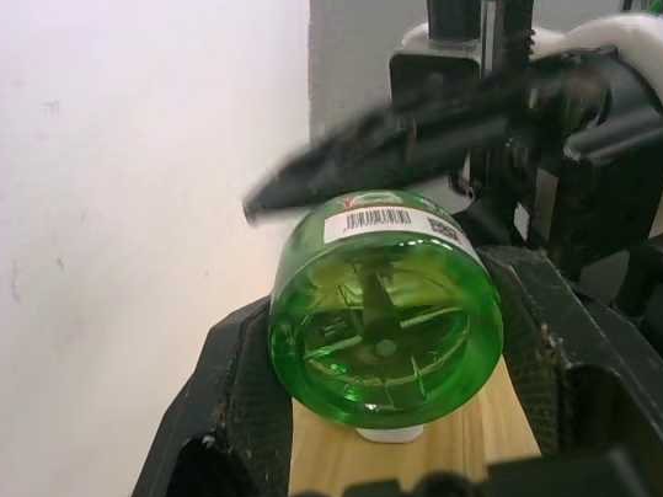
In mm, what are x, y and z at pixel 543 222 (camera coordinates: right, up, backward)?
(58, 7, -131)

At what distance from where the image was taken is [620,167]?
0.113m

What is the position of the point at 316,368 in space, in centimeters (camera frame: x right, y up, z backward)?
(-0.3, -2.3, -9.2)

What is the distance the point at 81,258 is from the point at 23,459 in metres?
0.097

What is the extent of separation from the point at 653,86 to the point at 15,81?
21.0cm

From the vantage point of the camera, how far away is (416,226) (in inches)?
3.44

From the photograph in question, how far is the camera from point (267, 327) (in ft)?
0.318

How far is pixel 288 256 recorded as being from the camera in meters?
0.095

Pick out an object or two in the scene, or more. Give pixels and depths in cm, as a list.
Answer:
- liquid bottle (384, 321): 9.1 cm

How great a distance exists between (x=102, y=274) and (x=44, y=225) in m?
0.053

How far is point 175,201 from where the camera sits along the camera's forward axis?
32.0 cm

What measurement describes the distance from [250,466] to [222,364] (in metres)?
0.017

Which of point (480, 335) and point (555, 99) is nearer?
point (480, 335)

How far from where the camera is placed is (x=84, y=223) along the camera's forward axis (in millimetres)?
237

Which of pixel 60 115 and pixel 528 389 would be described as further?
pixel 60 115

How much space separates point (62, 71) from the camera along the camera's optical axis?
0.675 ft

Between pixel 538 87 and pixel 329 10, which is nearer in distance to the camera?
pixel 538 87

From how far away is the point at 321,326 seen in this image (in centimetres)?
9.0
